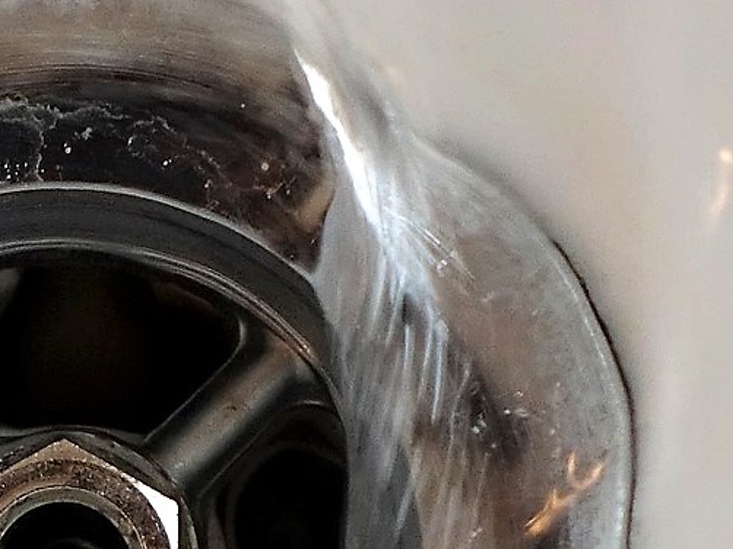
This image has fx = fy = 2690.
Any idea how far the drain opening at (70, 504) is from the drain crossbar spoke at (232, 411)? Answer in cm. roughly 1.1 centimetres
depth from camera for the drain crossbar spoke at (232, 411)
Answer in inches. roughly 6.1 inches
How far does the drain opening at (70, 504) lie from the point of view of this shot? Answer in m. roughly 0.156 metres
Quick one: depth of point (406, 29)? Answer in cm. roughly 13.6 centimetres
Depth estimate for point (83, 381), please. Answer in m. roughly 0.160 metres
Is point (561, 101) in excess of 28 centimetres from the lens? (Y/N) N
